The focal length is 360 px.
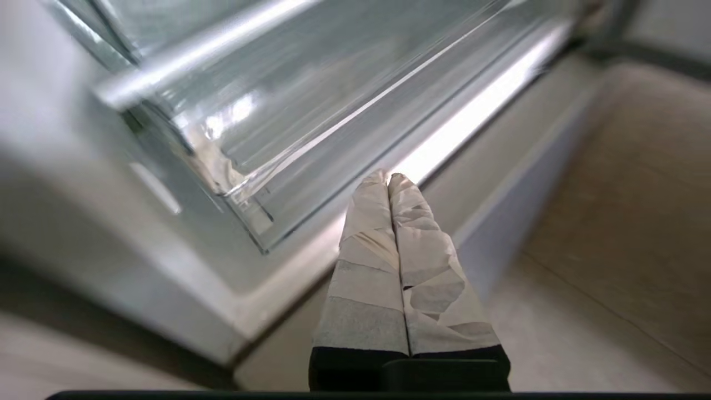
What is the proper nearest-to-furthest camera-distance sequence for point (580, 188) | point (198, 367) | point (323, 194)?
point (198, 367) → point (323, 194) → point (580, 188)

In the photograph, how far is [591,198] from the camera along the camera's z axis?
1206mm

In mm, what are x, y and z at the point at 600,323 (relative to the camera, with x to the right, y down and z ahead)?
(714, 352, 1065)

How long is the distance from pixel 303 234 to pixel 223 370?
13.9 centimetres

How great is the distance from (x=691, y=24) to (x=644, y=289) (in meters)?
1.018

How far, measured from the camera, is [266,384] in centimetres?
31.3

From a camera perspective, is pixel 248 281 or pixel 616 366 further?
pixel 616 366

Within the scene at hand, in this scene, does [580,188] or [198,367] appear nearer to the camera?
[198,367]

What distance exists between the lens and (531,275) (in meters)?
1.167

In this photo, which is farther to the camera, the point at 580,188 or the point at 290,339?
the point at 580,188

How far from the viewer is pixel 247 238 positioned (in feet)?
1.048

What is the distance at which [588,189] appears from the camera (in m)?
1.180

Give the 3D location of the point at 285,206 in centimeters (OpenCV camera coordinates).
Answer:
(-6.6, 0.4, 34.5)

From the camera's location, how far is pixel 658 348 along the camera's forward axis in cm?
101.5

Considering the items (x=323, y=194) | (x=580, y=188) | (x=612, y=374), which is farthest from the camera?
(x=580, y=188)

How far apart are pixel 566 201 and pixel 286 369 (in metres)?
1.256

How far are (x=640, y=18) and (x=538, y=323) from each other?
0.910 m

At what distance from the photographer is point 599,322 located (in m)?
1.065

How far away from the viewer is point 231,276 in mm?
310

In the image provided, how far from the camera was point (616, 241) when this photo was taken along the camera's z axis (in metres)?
1.211

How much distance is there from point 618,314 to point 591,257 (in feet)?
0.615

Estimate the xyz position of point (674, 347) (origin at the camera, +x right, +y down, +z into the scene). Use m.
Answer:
(0.884, 0.402, 1.014)

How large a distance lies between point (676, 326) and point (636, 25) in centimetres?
104.6
